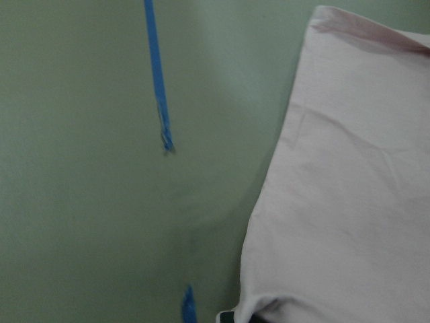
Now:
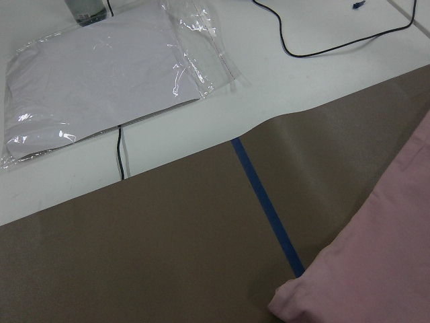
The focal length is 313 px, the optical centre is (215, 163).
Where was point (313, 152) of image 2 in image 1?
out of view
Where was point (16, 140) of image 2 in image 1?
out of view
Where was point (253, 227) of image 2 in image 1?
[134, 36]
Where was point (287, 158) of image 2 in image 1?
out of view
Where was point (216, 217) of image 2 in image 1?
[106, 25]
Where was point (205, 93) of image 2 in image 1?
out of view
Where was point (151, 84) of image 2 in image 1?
out of view
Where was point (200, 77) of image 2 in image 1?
out of view
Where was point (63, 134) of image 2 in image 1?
out of view
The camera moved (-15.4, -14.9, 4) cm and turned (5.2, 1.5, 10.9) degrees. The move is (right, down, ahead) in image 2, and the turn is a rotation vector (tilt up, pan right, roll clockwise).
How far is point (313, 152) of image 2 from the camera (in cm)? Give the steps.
In image 1: out of view, so can't triangulate
Depth ≈ 33.5 cm
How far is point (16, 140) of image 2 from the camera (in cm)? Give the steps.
In image 1: out of view, so can't triangulate
Depth ≈ 52.9 cm
